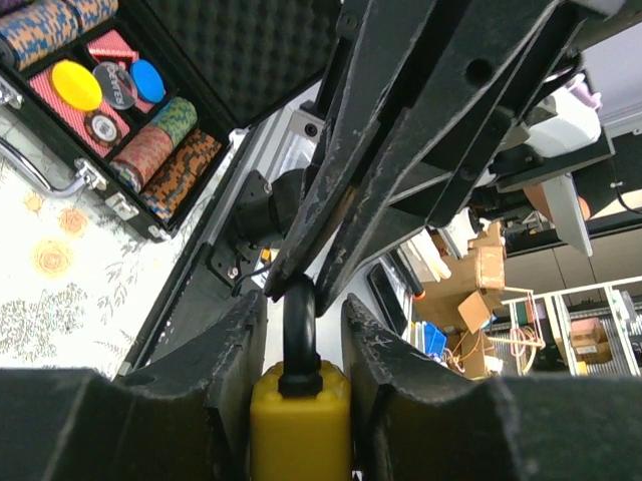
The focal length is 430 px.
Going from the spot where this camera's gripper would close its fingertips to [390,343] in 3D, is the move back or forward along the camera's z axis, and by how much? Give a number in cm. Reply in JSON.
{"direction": "back", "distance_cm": 5.3}

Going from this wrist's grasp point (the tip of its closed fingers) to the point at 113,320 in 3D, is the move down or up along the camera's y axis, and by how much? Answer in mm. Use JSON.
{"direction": "down", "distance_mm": 58}

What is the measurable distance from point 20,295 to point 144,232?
0.440 feet

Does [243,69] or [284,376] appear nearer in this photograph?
[284,376]

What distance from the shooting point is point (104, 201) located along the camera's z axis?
42.6cm

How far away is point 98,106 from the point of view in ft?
1.437

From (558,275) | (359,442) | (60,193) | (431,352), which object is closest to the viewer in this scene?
(359,442)

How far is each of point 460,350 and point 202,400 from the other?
3724 mm

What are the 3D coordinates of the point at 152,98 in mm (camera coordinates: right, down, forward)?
(-200, -169, 506)

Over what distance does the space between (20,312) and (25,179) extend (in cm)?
12.0

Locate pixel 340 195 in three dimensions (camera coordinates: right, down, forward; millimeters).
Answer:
(5, -12, 119)

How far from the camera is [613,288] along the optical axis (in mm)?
3967

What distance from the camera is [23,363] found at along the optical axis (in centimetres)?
33.8

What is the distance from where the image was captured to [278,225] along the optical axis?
22.25 inches

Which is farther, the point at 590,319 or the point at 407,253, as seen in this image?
the point at 590,319

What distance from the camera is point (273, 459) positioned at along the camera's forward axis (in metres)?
0.093

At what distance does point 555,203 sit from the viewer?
1.054 m

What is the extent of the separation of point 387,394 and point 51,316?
39.0cm

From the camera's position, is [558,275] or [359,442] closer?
[359,442]

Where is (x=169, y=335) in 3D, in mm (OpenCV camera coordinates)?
(-165, 103, 462)

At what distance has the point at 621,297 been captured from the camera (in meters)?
3.835

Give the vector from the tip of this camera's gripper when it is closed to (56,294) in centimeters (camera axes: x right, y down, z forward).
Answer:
(-22.9, 2.7, 22.5)

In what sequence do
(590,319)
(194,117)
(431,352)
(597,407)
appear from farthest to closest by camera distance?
(590,319)
(431,352)
(194,117)
(597,407)

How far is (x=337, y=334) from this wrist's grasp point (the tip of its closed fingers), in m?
0.621

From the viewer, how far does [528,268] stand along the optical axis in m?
4.619

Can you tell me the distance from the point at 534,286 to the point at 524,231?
2.289ft

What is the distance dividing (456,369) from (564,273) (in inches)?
78.02
